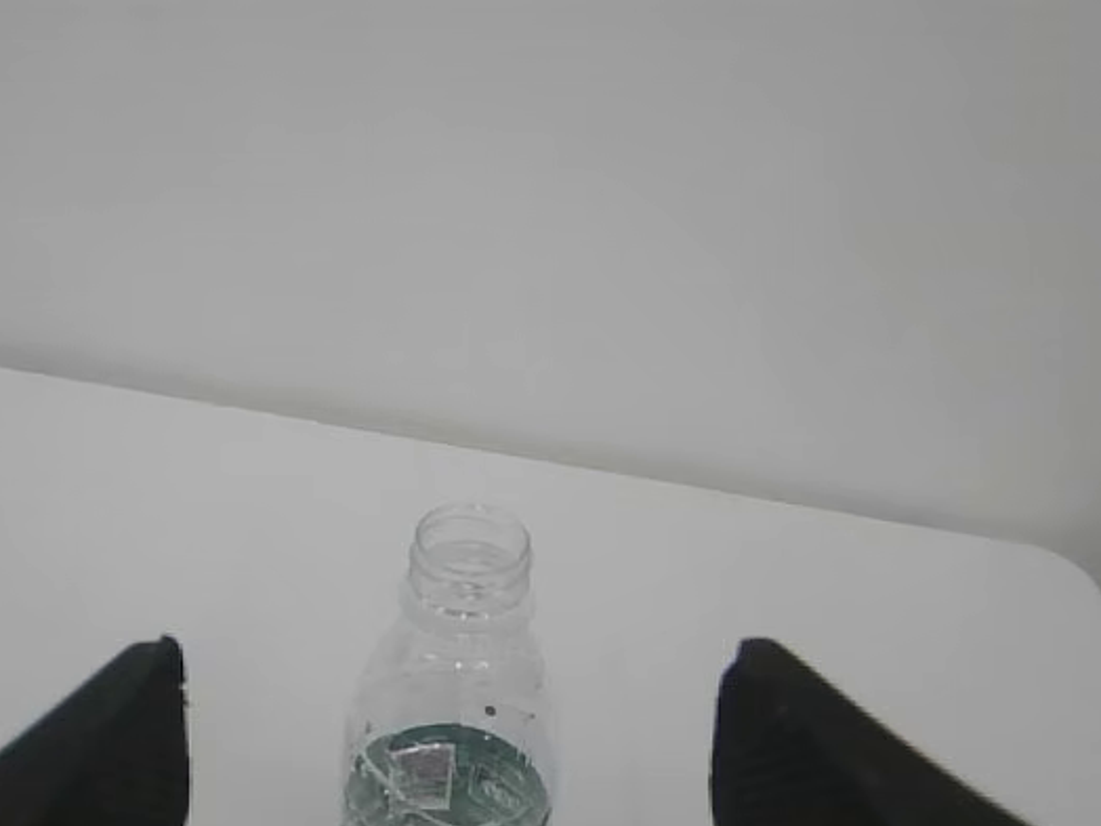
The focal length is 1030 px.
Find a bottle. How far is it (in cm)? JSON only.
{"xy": [448, 734], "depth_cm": 25.9}
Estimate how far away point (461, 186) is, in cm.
52.2
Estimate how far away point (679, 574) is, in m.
0.512
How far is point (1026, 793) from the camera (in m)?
0.414
